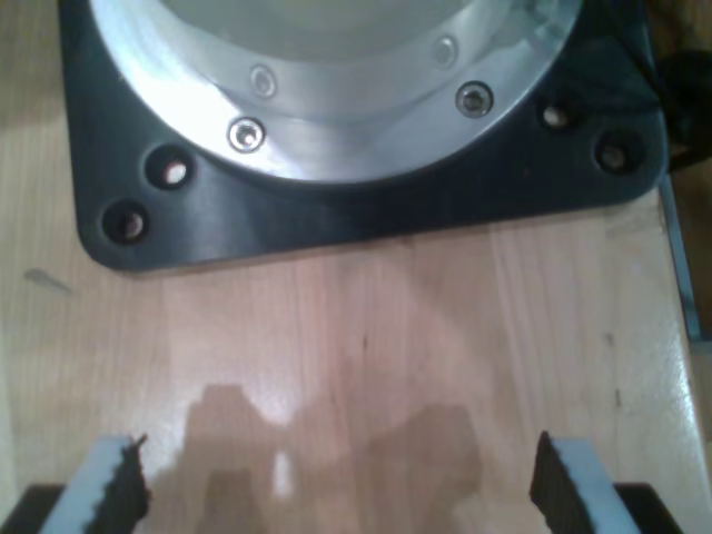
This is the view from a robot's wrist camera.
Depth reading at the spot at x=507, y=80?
159 millimeters
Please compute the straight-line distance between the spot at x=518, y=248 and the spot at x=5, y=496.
143 millimeters
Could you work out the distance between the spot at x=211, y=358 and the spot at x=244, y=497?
35 millimeters
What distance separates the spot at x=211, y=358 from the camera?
172 millimeters
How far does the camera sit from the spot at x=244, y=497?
169 millimeters
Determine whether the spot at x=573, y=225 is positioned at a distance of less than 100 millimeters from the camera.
No
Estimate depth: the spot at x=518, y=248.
171 millimeters
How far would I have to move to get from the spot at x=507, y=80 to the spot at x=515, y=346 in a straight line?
64 millimeters
